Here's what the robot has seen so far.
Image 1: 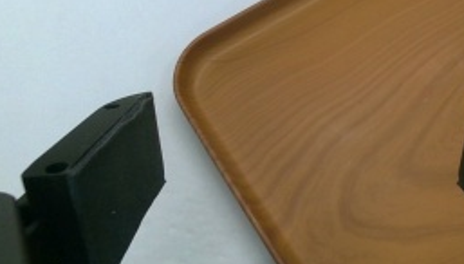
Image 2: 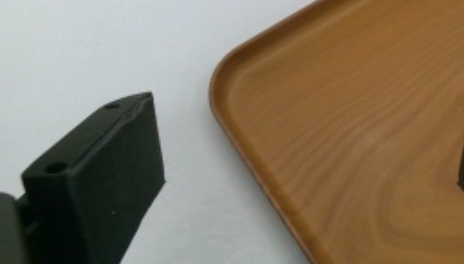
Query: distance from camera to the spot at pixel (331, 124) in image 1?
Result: Around 19.8 centimetres
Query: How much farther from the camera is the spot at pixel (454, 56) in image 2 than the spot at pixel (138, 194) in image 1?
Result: 10.7 centimetres
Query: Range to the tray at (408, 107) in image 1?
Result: Around 19.3 centimetres
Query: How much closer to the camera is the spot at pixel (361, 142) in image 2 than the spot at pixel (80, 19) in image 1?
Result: 6.7 centimetres
